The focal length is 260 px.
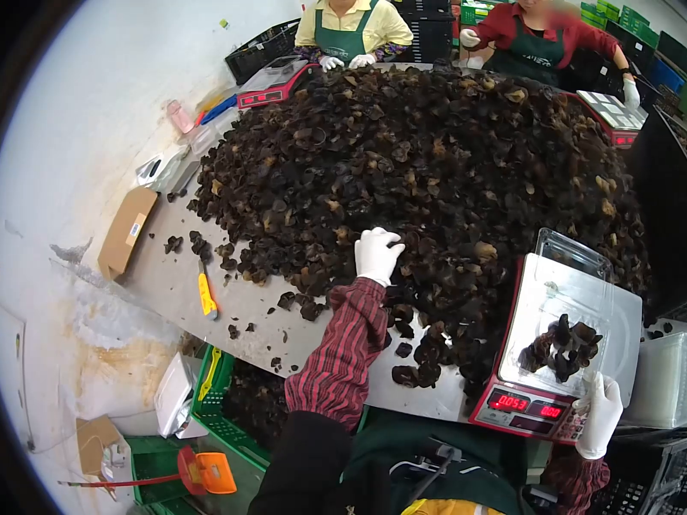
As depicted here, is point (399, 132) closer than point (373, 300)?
No

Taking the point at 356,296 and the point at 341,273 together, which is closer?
the point at 356,296

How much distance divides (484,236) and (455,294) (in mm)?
152

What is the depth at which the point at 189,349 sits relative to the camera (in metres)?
1.546

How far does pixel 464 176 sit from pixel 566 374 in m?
0.426

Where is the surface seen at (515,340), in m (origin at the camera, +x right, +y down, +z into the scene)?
(0.255, 0.125, 0.321)

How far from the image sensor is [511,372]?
302 millimetres

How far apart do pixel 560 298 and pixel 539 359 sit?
117 mm

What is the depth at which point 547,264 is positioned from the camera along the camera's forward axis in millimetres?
346

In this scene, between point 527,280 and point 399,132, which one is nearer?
point 527,280

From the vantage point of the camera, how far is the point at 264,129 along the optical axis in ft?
2.071

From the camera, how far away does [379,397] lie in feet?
1.441

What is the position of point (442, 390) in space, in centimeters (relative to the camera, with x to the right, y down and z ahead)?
(17.4, 24.2, 41.0)

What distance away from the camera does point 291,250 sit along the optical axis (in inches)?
22.28

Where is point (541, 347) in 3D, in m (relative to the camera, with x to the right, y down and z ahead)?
(0.282, 0.130, 0.286)

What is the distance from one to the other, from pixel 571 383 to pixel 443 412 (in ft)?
0.770

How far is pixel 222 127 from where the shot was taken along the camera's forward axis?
3.352 feet

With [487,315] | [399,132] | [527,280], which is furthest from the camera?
[399,132]

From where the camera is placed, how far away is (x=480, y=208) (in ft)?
1.643

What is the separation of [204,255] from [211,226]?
0.103 m

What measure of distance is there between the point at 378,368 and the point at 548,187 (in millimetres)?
518

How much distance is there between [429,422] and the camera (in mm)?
412

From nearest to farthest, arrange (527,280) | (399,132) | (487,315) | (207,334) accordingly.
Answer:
(527,280) → (487,315) → (399,132) → (207,334)
